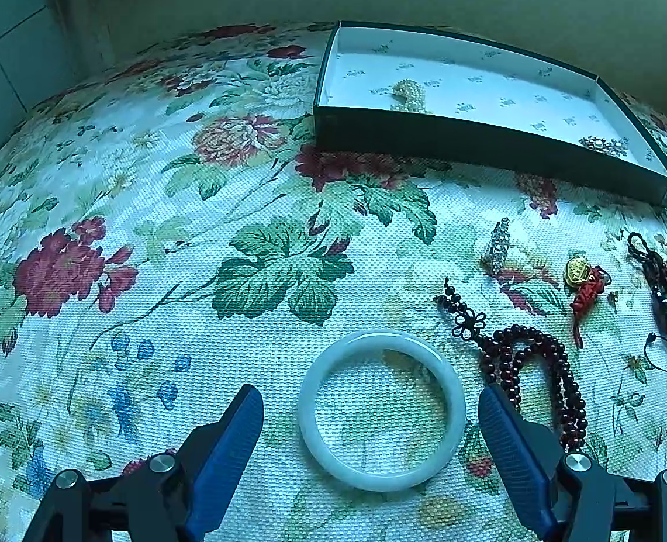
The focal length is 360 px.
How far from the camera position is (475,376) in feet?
0.49

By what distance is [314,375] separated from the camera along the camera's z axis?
148 mm

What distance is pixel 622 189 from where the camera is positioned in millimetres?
225

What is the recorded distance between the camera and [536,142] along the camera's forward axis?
208 millimetres

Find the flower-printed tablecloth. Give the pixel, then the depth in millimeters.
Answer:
[78,248], 194 millimeters

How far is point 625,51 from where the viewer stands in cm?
43.3

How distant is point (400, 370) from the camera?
153 mm

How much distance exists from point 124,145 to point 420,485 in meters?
0.32

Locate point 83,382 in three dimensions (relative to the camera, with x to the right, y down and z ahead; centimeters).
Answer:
(-13.0, 5.3, 14.6)

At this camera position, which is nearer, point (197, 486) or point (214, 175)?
point (197, 486)

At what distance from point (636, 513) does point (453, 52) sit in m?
0.43

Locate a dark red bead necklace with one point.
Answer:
(539, 370)

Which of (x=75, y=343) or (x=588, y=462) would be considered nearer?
(x=588, y=462)

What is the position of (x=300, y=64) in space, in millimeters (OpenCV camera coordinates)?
(-39, -213, 327)

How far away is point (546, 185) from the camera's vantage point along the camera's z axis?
22.9 centimetres

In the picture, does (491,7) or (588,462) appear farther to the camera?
(491,7)

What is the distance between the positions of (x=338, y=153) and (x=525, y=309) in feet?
0.51

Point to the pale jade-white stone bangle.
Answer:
(383, 411)

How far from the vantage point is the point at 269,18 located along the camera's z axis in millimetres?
484

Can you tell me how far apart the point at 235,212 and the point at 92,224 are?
0.355 feet
